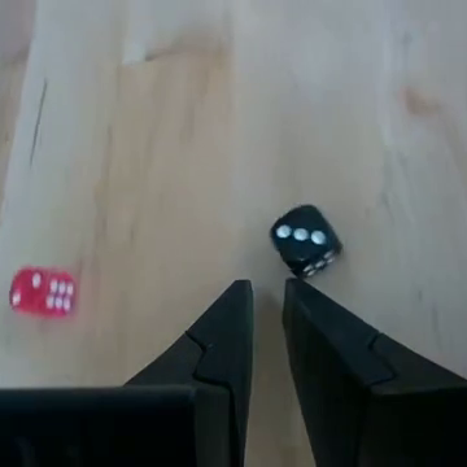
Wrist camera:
(1) If you covered the right half of this photo with your hand, would most of the tiny red cube located at column 40, row 292 still be visible?
a) no
b) yes
Solution: b
(2) If this photo were rotated 90 degrees counterclockwise, would the tiny red cube located at column 40, row 292 end up nearer the bottom or top?
a) top
b) bottom
Solution: b
